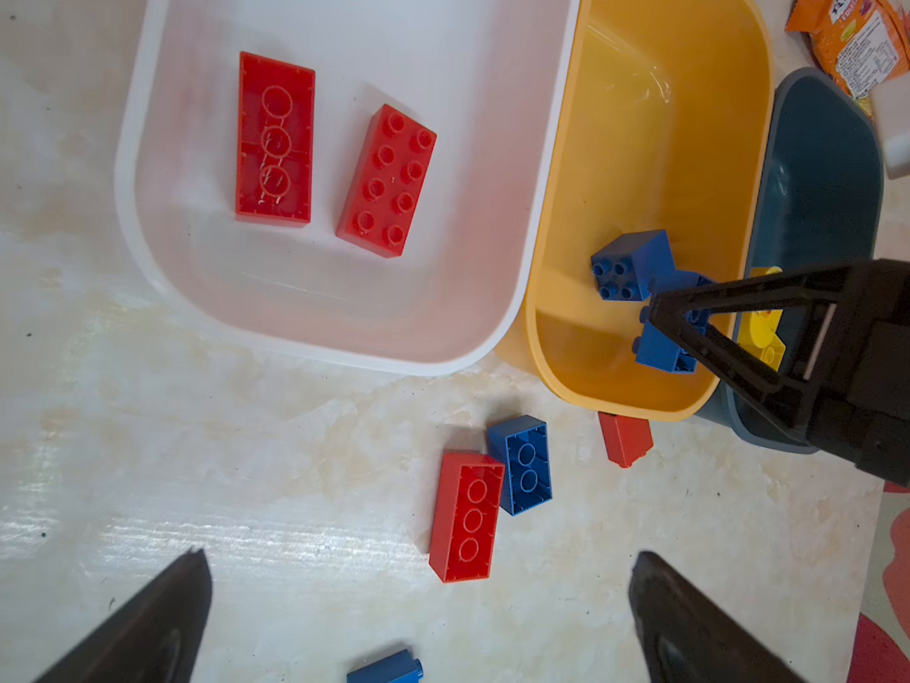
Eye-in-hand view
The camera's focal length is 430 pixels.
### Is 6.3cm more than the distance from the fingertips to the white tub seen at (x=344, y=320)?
no

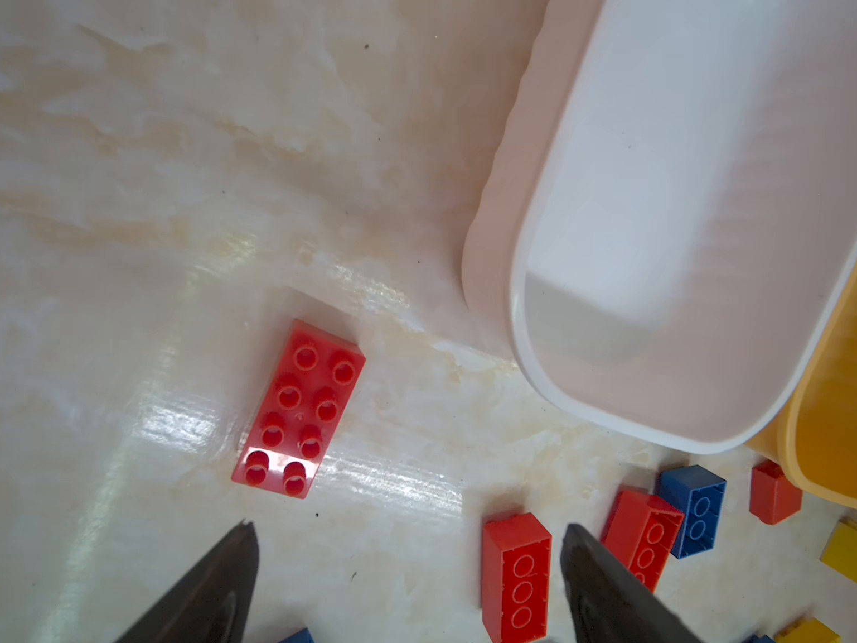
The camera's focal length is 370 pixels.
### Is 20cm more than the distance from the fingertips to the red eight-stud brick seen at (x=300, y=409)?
yes

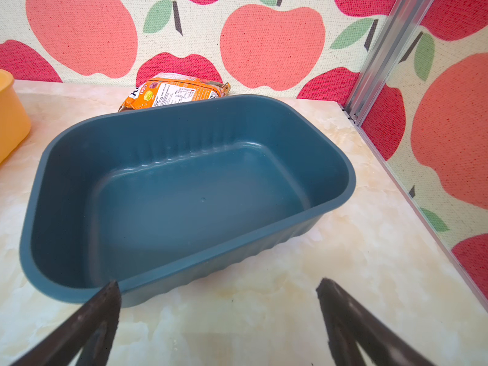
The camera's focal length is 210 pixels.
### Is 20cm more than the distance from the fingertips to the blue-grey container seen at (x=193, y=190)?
yes

